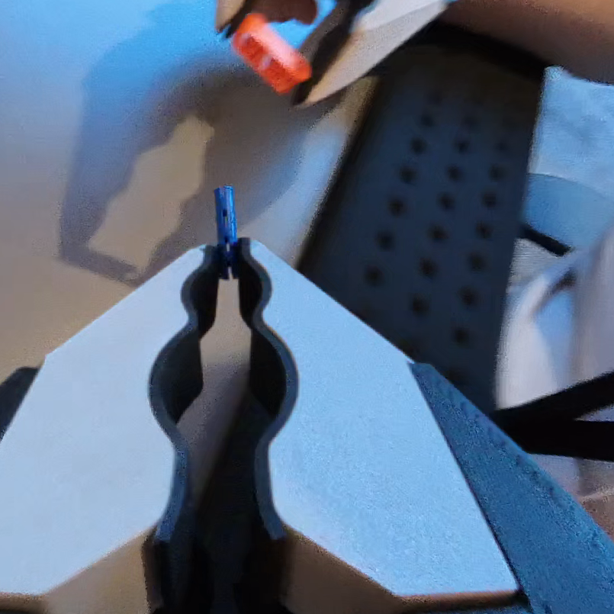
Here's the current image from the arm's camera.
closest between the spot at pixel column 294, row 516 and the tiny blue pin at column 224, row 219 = The spot at pixel column 294, row 516.
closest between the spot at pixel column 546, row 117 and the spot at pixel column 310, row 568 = The spot at pixel column 310, row 568.
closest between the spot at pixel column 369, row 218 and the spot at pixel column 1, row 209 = The spot at pixel column 1, row 209.
